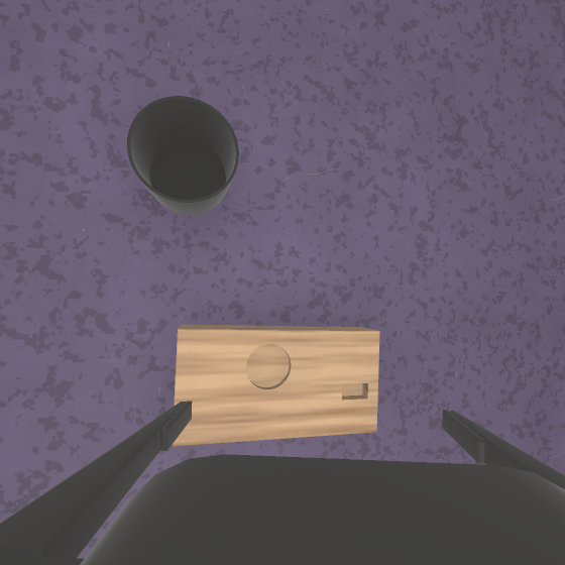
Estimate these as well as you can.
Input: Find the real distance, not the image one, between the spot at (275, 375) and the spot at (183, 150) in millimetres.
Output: 156 mm
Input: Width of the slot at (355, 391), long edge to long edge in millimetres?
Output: 10 mm
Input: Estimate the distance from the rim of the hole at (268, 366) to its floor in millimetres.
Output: 4 mm
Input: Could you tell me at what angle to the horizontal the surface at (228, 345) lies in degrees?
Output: 0 degrees
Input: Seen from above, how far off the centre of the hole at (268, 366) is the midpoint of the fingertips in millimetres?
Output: 10 mm
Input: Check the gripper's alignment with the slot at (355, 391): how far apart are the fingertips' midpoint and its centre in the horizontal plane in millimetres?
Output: 51 mm
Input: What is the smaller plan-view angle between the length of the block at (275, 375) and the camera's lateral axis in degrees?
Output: 2 degrees
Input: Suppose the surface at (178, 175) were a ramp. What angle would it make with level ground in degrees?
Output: 0 degrees
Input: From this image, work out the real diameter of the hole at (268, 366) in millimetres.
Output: 28 mm
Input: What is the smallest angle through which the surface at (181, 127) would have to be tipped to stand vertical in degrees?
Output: 5 degrees
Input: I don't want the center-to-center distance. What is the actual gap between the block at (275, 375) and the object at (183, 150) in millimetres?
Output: 69 mm
